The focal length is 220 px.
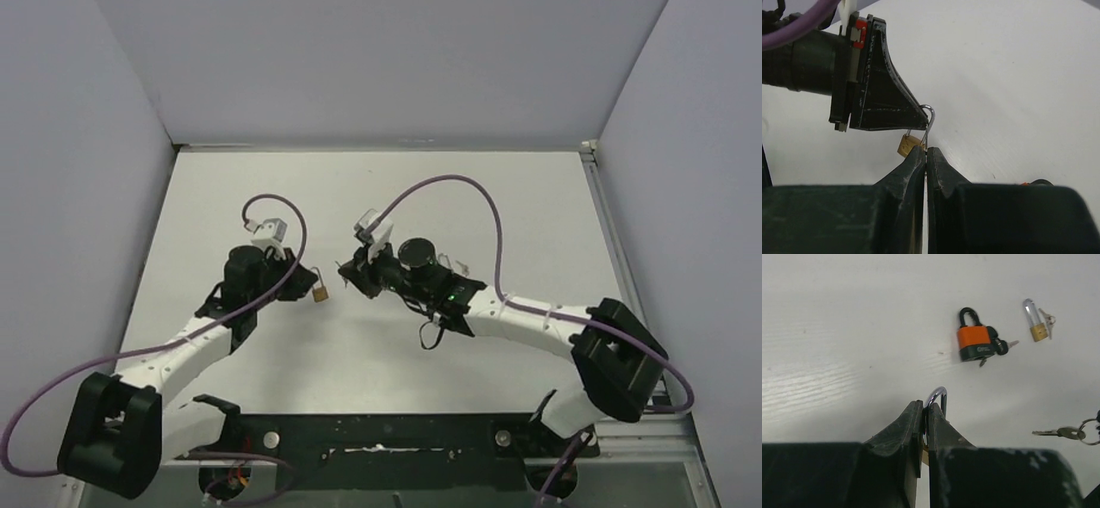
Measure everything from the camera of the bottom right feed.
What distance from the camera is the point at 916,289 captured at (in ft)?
0.880

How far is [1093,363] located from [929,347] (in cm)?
39.3

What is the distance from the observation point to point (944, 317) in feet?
0.930

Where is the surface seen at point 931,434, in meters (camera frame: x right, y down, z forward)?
(0.000, 0.022, 0.088)

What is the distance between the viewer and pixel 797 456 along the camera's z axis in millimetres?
33

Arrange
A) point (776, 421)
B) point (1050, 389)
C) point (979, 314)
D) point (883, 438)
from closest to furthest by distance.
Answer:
point (883, 438), point (776, 421), point (979, 314), point (1050, 389)

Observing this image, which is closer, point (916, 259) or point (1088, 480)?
point (916, 259)

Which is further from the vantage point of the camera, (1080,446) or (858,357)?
(1080,446)

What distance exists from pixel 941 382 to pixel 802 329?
0.521 feet

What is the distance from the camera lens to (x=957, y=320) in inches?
11.53

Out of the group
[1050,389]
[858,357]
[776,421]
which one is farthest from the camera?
[1050,389]

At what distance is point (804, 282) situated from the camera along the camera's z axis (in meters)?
0.211

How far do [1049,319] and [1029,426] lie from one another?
0.664ft

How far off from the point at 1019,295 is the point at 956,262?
12.9 cm

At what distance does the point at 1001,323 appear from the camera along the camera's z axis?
1.091 feet

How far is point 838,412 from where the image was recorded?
0.211m

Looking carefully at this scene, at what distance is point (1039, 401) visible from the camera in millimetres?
352

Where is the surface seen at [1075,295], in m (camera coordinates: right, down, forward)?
(0.307, -0.182, 0.449)

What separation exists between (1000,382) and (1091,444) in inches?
9.73

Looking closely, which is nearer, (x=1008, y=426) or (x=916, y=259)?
(x=916, y=259)

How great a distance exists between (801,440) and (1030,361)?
1.106 feet

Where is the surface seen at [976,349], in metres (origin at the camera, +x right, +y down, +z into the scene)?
(0.059, -0.040, 0.273)

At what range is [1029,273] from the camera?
0.381 meters
